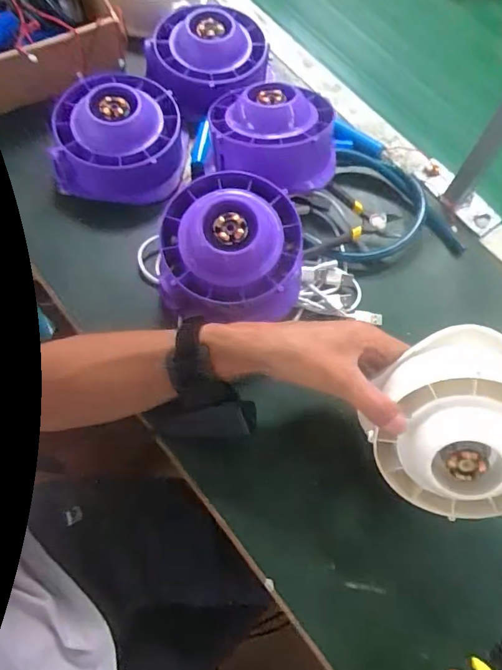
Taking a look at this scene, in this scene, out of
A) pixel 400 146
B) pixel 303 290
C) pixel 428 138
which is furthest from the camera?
pixel 428 138

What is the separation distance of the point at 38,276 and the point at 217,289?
18.9 centimetres

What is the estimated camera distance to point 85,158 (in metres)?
0.504

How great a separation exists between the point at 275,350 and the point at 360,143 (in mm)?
335

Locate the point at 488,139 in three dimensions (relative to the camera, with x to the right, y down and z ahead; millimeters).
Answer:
(235, -193, 491)

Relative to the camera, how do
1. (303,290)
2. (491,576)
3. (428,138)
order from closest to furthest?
1. (491,576)
2. (303,290)
3. (428,138)

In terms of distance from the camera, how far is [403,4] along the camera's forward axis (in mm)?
742

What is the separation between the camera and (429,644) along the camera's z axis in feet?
1.286

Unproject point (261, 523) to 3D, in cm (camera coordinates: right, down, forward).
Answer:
(0.9, 16.4, 43.1)

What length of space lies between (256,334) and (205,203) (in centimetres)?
14.7

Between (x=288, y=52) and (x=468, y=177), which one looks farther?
(x=288, y=52)

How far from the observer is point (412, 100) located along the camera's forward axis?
2.223 feet

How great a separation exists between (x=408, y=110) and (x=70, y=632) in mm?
738

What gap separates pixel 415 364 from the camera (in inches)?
15.39

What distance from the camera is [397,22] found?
716 mm

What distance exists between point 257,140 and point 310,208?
102 millimetres

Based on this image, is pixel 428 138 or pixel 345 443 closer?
pixel 345 443

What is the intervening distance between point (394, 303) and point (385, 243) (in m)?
0.064

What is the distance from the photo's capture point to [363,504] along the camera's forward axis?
43.1 cm

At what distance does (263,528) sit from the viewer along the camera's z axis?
430mm

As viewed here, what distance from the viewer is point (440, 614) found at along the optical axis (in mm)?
394

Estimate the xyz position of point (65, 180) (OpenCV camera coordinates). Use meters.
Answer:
(-0.199, -0.166, 0.532)

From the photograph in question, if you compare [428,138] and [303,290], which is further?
[428,138]
